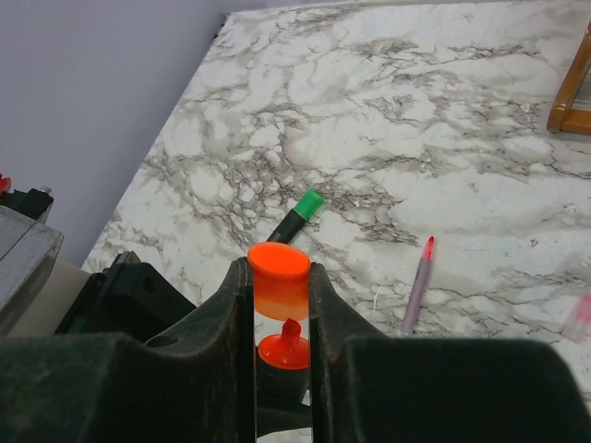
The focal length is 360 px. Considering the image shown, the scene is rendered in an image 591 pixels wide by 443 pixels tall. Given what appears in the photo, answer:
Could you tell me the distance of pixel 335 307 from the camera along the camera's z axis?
94 millimetres

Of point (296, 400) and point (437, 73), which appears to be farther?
point (437, 73)

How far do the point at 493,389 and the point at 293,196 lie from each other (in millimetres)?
461

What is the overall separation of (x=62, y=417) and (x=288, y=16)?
727 millimetres

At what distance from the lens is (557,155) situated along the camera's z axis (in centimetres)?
35.0

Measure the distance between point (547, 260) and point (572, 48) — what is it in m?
0.238

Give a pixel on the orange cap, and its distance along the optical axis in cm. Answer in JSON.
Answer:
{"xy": [279, 268], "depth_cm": 13.2}

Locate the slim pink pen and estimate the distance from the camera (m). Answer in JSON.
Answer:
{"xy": [416, 288], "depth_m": 0.359}

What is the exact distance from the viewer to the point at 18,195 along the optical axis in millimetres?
130

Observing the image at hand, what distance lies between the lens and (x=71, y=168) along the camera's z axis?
0.651 m

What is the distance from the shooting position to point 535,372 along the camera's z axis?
3.2cm

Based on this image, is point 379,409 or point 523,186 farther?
point 523,186

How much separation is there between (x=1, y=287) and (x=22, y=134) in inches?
24.48

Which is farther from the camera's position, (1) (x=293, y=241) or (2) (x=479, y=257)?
(1) (x=293, y=241)

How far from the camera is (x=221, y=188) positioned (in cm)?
56.3

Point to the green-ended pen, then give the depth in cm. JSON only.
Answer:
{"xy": [297, 212], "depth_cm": 45.5}

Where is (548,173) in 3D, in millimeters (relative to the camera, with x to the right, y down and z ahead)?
(244, -49, 348)

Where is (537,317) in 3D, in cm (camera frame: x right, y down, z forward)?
(20.8, 8.2, 31.1)

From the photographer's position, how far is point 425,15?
0.495 m

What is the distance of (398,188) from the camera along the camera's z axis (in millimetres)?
419
